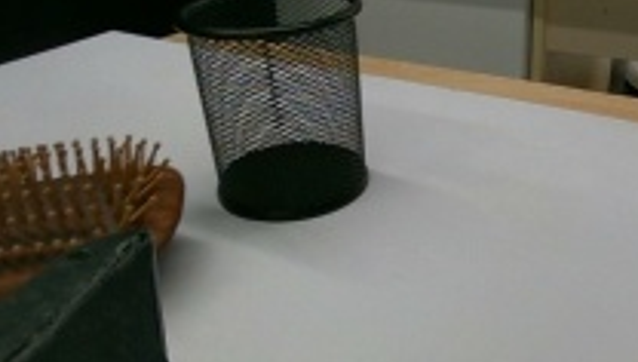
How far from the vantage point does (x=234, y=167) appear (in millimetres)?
337

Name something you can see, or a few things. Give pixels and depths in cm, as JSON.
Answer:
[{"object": "brush", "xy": [16, 222], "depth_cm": 31.7}, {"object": "cup", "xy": [274, 102], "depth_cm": 31.3}]

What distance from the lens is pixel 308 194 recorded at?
336mm

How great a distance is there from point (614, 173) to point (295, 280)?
0.185 meters

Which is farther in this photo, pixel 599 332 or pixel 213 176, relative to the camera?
pixel 213 176

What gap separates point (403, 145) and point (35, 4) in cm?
134.8

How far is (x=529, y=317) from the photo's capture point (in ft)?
0.824

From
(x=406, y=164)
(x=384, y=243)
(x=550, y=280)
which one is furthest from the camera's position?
(x=406, y=164)

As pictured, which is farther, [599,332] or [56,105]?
[56,105]

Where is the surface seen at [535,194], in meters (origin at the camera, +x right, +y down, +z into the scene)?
(0.113, 0.007, 0.337)

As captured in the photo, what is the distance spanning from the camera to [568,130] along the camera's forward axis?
1.317 feet

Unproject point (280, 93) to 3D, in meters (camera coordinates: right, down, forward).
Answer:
(-0.017, -0.040, 0.311)

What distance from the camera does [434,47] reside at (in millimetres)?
1655

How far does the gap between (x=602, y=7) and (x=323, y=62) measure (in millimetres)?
1284

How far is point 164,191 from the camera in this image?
0.325 m

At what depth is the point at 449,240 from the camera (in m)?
0.307

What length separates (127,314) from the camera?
0.283 feet

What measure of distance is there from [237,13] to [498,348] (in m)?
0.219
